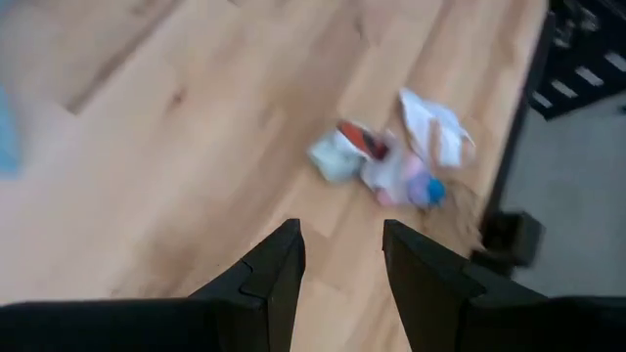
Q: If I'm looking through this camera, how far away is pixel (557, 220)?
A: ~1414 mm.
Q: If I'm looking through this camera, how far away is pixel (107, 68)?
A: ~254 mm.
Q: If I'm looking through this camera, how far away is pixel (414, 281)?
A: ~79 mm.
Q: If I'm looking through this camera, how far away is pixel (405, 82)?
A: ~345 mm.
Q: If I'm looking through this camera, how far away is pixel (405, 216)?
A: ~308 mm.
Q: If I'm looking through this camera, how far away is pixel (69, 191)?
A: ~228 mm.
